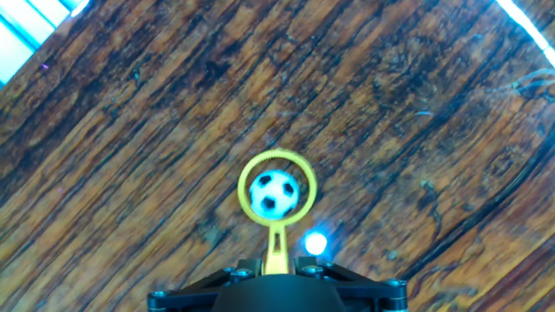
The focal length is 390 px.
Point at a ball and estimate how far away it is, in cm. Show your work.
Pixel: (274, 186)
Endpoints: (274, 170), (274, 219)
Size in pixels = 219 - 170 = 49 px
Actual size ≈ 3.4 cm
Distance from the camera = focal length × actual size / size in pixels = 390 × 3.4 / 49 = 27.1 cm
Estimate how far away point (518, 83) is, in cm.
30.4
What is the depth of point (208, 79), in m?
0.289
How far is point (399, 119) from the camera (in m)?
0.301
